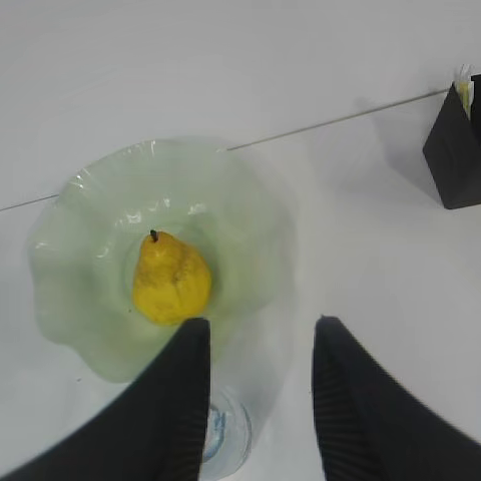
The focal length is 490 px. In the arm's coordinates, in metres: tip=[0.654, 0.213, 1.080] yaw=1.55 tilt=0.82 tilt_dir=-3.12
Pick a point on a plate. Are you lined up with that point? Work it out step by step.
Plate: pixel (61, 292)
Where the gripper would land if it went straight down: (272, 431)
Error right in the picture ~ -0.178 m
Error up in the picture ~ 0.106 m
Picture right, in the arm's axes = (cos(yaw), sin(yaw)) = (cos(1.55), sin(1.55)) = (0.021, 1.000)
Picture up, in the arm's axes = (-sin(yaw), cos(yaw)) = (-1.000, 0.021)
Move = error right * picture right + error up * picture up = -0.178 * (0.021, 1.000) + 0.106 * (-1.000, 0.021) = (-0.110, -0.176) m
Target = tip + move = (0.654, 0.213) + (-0.110, -0.176) = (0.544, 0.037) m
Distance to move = sqrt((-0.110)**2 + (-0.176)**2) = 0.208 m
Lined up (within 0.02 m)? 0.208 >= 0.02, so no
